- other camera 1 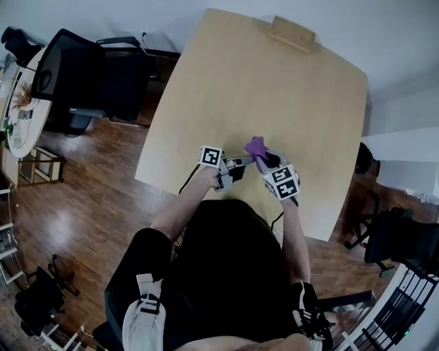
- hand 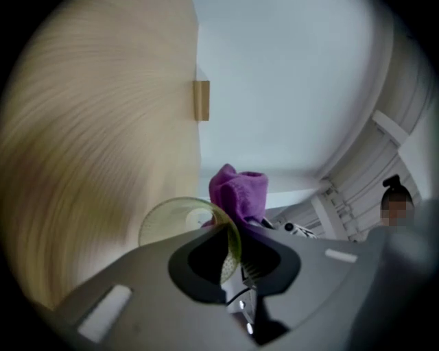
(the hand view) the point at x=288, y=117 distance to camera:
674 millimeters.
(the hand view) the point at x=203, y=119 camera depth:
584 millimeters.
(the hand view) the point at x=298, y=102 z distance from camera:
569 millimeters.
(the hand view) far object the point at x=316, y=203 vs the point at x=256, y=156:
The point at x=316, y=203.
